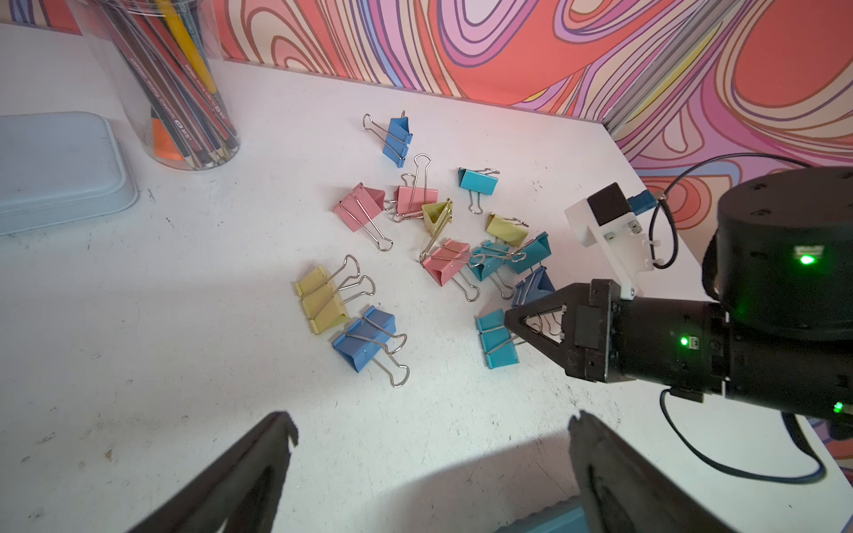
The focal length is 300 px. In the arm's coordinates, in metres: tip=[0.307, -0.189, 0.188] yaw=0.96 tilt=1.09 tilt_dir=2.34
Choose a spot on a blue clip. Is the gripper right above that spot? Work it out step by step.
Blue clip: at (365, 338)
Spot straight below the gripper: (351, 455)
Error right in the image ~ -0.002 m
Error up in the image ~ 0.080 m
Image right, in the arm's axes = (cos(yaw), sin(yaw)) = (cos(0.96), sin(0.96)) = (0.574, 0.819)
Image up, in the arm's axes = (-sin(yaw), cos(yaw)) = (-0.819, 0.574)
Move = error right * image right + error up * image up = -0.002 * (0.574, 0.819) + 0.080 * (-0.819, 0.574) = (-0.067, 0.044) m
Goal = tip + move = (0.307, -0.189) + (-0.067, 0.044) = (0.240, -0.145) m
Distance to move = sqrt((-0.067)**2 + 0.044**2) = 0.080 m
Lined up (within 0.02 m)? 0.080 >= 0.02, so no
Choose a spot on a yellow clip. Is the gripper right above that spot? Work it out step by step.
Yellow clip: at (320, 300)
Spot straight below the gripper: (351, 455)
Error right in the image ~ -0.044 m
Error up in the image ~ 0.110 m
Image right, in the arm's axes = (cos(yaw), sin(yaw)) = (cos(0.96), sin(0.96)) = (0.574, 0.819)
Image up, in the arm's axes = (-sin(yaw), cos(yaw)) = (-0.819, 0.574)
Move = error right * image right + error up * image up = -0.044 * (0.574, 0.819) + 0.110 * (-0.819, 0.574) = (-0.115, 0.027) m
Goal = tip + move = (0.307, -0.189) + (-0.115, 0.027) = (0.192, -0.162) m
Distance to move = sqrt((-0.115)**2 + 0.027**2) = 0.118 m
Lined up (within 0.02 m)? 0.118 >= 0.02, so no
